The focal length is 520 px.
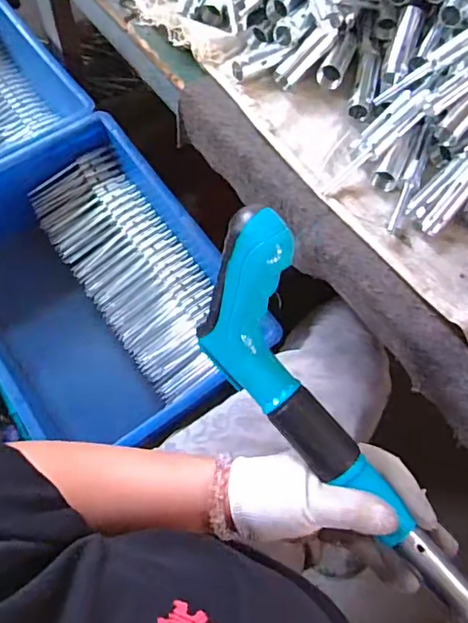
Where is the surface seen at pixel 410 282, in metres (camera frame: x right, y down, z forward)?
(0.152, -0.025, 0.449)

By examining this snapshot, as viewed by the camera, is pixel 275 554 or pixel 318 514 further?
pixel 275 554

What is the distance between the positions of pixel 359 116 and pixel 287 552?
477 millimetres

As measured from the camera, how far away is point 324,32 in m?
0.503

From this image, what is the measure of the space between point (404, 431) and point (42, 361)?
29.17 inches

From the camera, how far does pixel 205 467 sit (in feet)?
1.242

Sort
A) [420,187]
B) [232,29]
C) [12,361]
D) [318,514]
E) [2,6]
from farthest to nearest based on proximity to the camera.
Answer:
[2,6] → [12,361] → [232,29] → [420,187] → [318,514]

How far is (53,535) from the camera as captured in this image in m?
0.260

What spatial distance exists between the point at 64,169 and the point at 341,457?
1.872ft

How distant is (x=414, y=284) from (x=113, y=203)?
0.427m

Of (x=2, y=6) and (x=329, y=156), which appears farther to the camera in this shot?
(x=2, y=6)

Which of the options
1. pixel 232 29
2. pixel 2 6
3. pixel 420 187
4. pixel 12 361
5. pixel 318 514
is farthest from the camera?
pixel 2 6

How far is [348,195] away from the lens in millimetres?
484

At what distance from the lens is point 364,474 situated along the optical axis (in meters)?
0.346

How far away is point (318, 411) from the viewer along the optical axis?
34.9 centimetres

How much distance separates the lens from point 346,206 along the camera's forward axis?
47.7cm

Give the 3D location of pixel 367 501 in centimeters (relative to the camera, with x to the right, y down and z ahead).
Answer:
(8.5, 12.1, 33.0)

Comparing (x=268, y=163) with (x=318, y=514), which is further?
(x=268, y=163)

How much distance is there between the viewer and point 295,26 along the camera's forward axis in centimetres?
49.9

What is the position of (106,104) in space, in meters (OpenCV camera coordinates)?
(-0.251, -0.405, 1.012)

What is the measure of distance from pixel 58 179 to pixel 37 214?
0.058 metres

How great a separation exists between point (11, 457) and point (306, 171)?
346 millimetres

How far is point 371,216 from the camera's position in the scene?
476 mm
